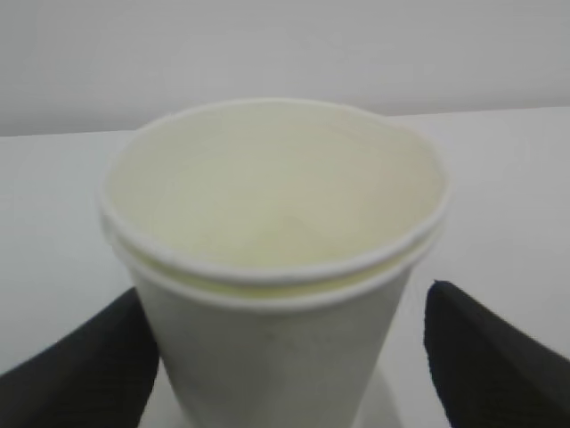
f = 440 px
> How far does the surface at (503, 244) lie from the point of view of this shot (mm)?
211 millimeters
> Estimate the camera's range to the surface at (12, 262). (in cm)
18.6 centimeters
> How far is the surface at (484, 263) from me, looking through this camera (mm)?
199 millimeters
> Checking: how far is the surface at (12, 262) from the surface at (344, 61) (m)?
0.255 meters
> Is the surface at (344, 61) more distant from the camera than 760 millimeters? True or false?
false
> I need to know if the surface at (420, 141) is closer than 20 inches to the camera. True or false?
true
